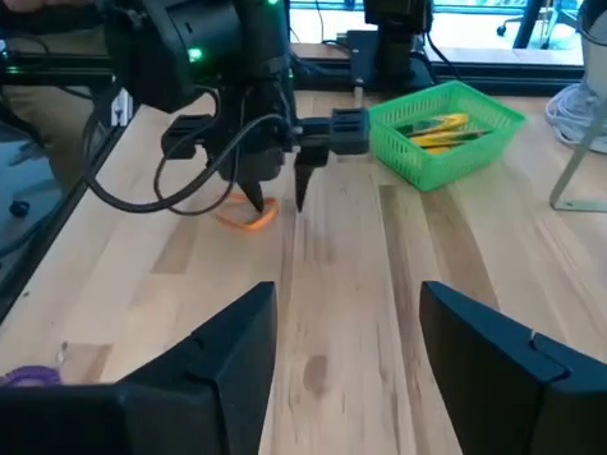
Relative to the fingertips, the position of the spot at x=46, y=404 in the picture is lower.
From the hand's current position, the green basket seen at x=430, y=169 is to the right.
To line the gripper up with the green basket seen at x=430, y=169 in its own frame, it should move 105 mm to the right and 40 mm down.
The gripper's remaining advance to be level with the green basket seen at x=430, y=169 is 323 mm.
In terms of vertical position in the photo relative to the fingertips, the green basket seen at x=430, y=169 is further up.
